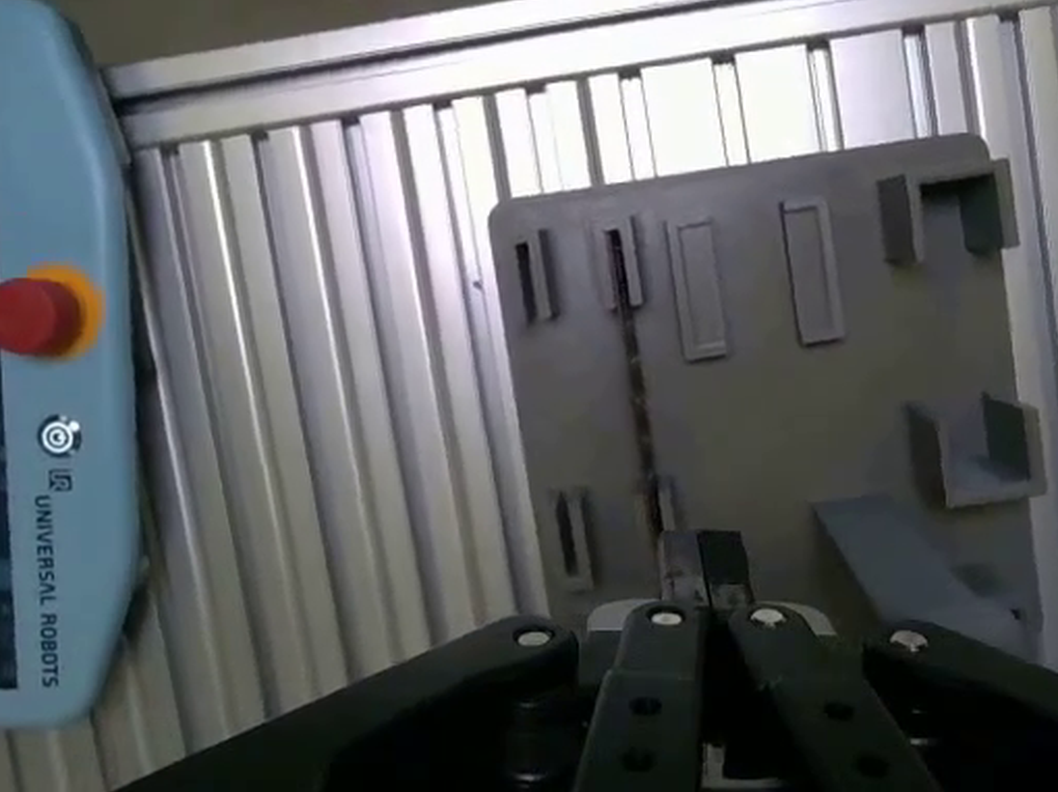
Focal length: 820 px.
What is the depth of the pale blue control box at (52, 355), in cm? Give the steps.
Physical span ≈ 28.5 cm
Opposite edges: (52, 11), (52, 722)
Apparent span = 722 - 11 = 711 px
Depth = focal length * physical span / apparent span = 820 * 28.5 / 711 = 32.9 cm
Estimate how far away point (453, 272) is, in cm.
34.8
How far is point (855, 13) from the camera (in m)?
0.337
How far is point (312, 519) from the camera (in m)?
0.355
